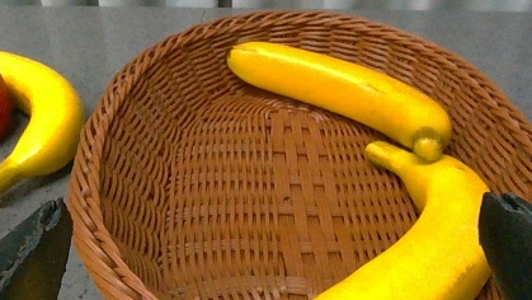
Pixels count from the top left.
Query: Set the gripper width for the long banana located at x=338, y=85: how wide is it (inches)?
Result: 1.6 inches.
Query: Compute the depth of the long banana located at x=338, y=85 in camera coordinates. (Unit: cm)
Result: 37.2 centimeters.
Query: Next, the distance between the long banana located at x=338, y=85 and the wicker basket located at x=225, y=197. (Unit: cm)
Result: 12.1 centimeters.
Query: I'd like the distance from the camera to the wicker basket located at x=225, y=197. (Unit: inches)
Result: 12.6 inches.
